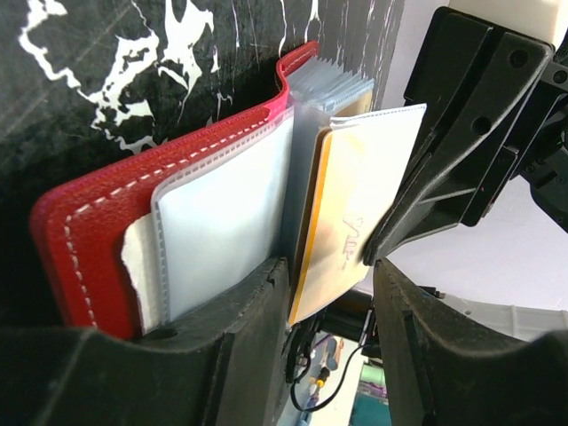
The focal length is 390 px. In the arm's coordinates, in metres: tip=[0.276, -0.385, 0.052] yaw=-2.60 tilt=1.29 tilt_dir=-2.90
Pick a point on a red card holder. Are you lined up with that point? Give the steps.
Red card holder: at (84, 213)
Where the gripper would land if lowered straight down: (323, 260)
Error right in the picture ≈ -0.029 m
Error up in the picture ≈ 0.088 m
Picture right, in the arm's axes = (cos(yaw), sin(yaw)) = (cos(-2.60), sin(-2.60)) = (-0.857, -0.516)
Picture up, in the arm's axes = (-sin(yaw), cos(yaw)) = (0.516, -0.857)
Move = error right * picture right + error up * picture up = -0.029 * (-0.857, -0.516) + 0.088 * (0.516, -0.857) = (0.070, -0.060) m
Target = tip + move = (0.276, -0.385) + (0.070, -0.060) = (0.346, -0.445) m
Distance to move = sqrt(0.070^2 + (-0.060)^2) = 0.092 m
Lined up (within 0.02 m)? 0.092 >= 0.02, so no
